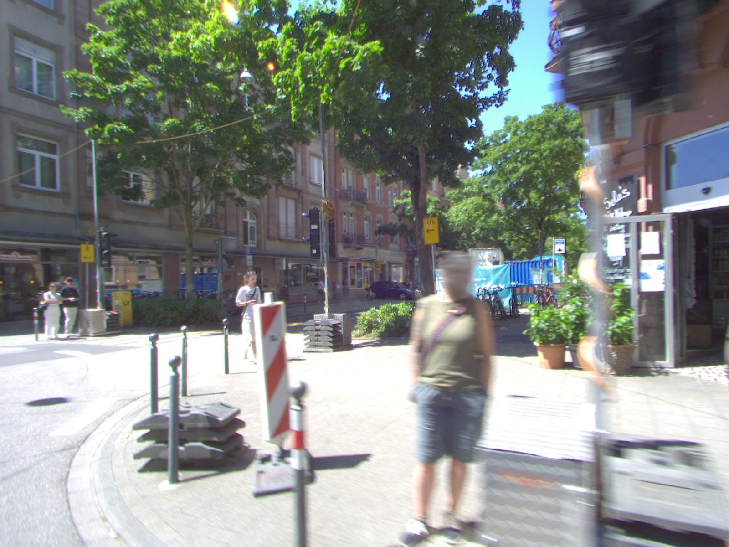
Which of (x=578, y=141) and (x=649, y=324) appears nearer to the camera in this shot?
(x=578, y=141)

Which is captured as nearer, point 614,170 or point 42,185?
point 614,170

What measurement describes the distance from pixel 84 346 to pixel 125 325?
167 inches

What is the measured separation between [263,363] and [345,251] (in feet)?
92.5

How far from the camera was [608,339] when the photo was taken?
5998mm

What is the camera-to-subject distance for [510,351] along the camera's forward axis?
820cm

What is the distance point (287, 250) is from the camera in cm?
3099

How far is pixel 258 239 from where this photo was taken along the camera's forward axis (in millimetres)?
28855

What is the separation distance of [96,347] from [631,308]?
38.4ft

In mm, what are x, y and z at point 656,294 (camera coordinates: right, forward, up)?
(4112, 6032, -278)

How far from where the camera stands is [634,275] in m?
6.13

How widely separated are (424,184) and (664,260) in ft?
25.1

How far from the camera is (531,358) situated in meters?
6.72

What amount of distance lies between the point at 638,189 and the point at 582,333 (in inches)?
84.8

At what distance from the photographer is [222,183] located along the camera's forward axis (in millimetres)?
21584

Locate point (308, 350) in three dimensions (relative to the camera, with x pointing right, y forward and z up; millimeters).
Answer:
(-1289, 10485, -1720)

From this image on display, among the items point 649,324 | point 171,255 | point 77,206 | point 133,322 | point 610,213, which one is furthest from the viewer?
point 171,255

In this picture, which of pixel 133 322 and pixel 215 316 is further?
pixel 215 316

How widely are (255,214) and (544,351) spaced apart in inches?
974

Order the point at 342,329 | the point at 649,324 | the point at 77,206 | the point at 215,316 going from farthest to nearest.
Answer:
the point at 77,206, the point at 215,316, the point at 342,329, the point at 649,324

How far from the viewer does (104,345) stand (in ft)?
39.0

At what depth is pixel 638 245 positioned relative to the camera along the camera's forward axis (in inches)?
241

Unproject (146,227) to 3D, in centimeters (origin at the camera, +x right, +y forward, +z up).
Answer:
(-1039, 2217, 208)
